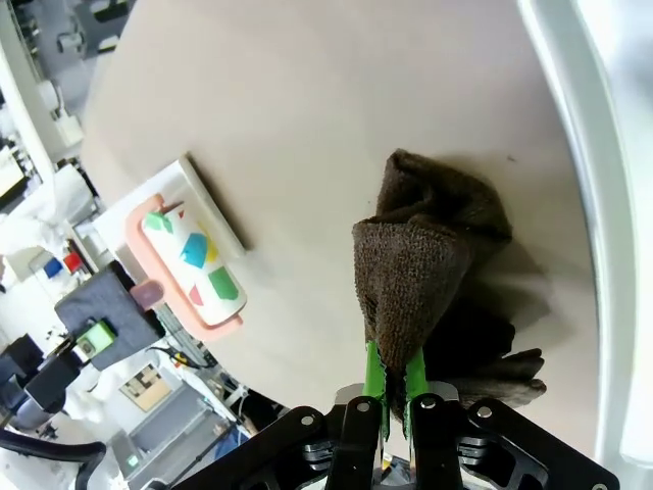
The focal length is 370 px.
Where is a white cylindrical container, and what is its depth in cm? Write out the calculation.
Position in the image: (180, 239)
Endpoints: (164, 213), (231, 317)
Apparent size = sqrt((231 - 164)^2 + (317 - 213)^2) = 124 px
Real size: about 9.7 cm
Depth = focal length * real size / apparent size = 370 * 9.7 / 124 = 28.9 cm
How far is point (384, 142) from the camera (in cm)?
17.2
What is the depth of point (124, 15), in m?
1.380
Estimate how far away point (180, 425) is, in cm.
471.3
